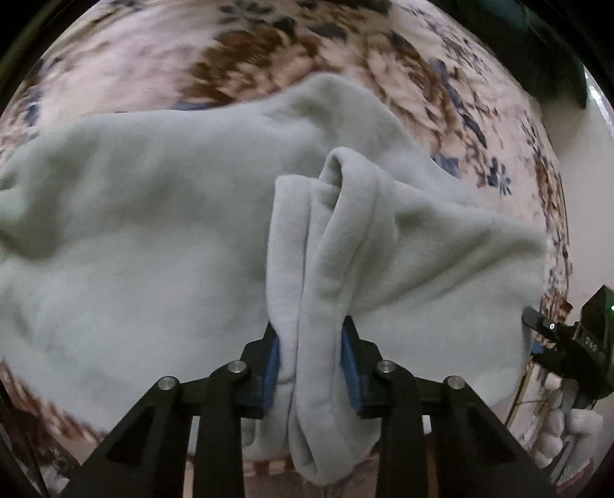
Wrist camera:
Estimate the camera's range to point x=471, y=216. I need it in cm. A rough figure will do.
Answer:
12 centimetres
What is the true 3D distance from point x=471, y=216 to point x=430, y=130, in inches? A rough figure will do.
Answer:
5 inches
